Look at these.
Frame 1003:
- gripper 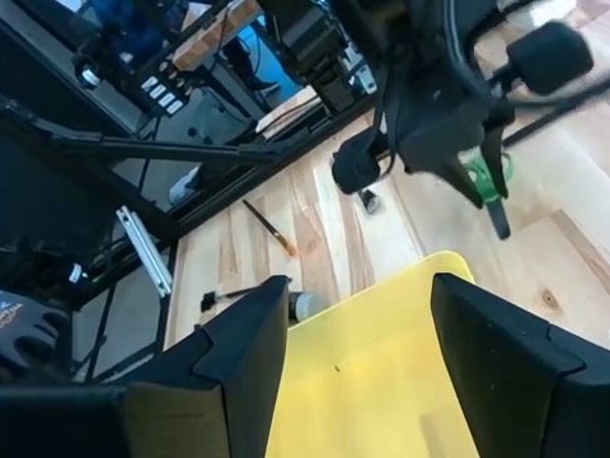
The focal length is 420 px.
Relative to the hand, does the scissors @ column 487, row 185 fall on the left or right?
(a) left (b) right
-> b
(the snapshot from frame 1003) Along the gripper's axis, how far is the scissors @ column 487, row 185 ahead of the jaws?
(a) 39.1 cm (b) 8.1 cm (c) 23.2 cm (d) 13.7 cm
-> c
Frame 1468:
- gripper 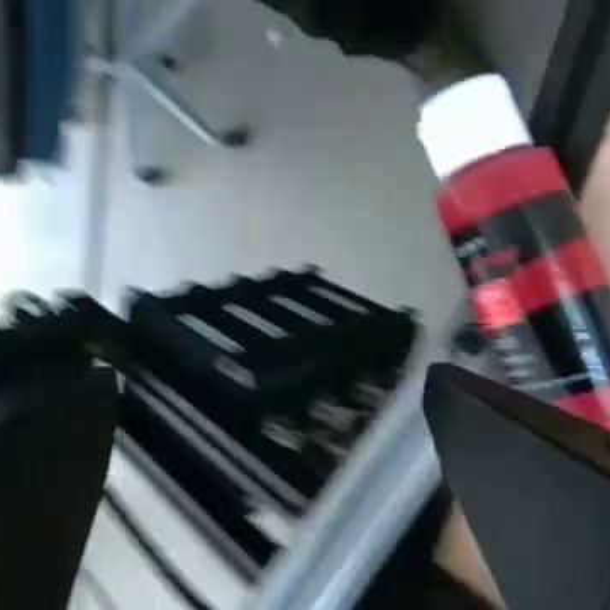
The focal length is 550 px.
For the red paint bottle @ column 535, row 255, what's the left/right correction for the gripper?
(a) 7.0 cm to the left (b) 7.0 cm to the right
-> b
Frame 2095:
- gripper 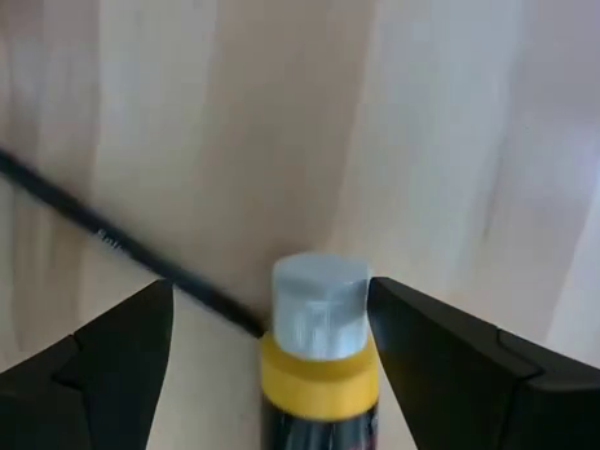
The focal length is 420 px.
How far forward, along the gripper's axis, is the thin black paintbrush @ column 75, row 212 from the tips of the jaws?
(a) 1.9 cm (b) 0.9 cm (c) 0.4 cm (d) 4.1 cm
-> a
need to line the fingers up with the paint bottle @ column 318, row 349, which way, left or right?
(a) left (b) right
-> b
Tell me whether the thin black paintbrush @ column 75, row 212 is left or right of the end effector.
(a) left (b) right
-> a
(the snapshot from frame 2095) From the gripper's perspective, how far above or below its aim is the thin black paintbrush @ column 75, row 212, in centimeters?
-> 1.8 cm up
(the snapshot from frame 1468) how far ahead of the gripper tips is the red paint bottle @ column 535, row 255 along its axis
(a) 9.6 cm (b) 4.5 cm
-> b
